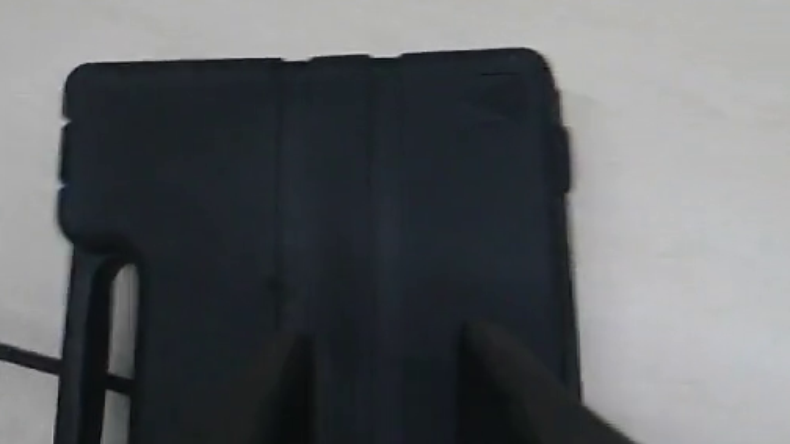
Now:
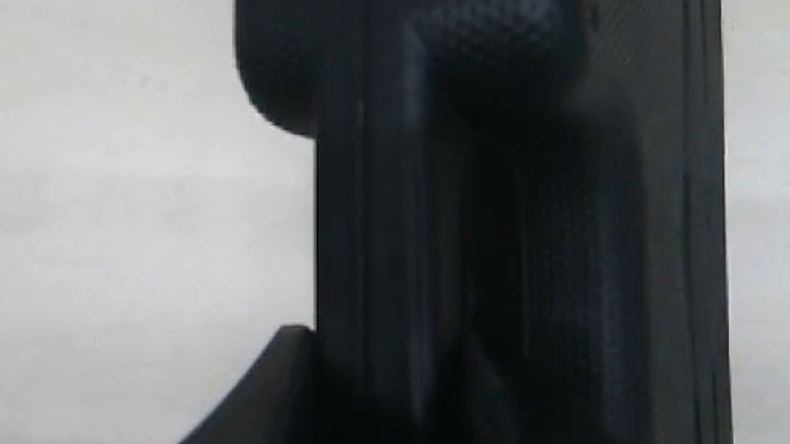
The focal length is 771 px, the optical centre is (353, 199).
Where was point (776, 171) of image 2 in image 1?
out of view
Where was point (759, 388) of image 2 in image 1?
out of view
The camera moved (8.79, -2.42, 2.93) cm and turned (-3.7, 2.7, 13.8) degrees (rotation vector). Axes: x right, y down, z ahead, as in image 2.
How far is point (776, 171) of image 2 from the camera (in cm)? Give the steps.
In image 1: out of view, so can't triangulate
Estimated depth ≈ 29.3 cm
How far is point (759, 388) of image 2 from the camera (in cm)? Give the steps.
In image 1: out of view, so can't triangulate
Estimated depth ≈ 28.9 cm
